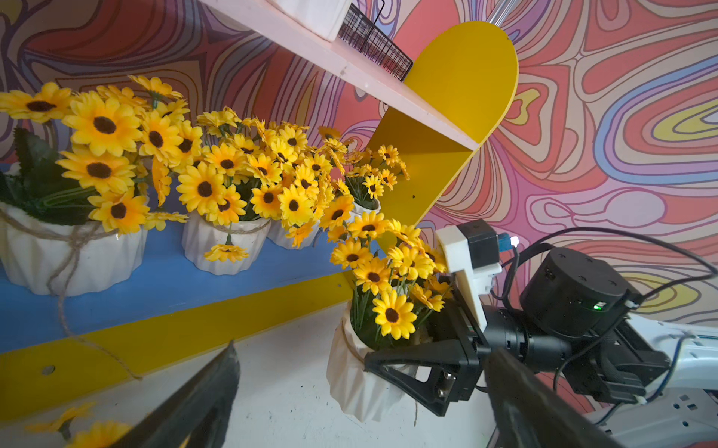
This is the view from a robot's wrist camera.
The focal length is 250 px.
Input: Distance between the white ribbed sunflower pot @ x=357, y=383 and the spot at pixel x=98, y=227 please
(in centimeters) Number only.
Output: 24.5
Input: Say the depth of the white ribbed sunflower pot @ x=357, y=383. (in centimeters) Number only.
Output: 23.2
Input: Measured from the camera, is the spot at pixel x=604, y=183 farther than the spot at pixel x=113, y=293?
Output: Yes
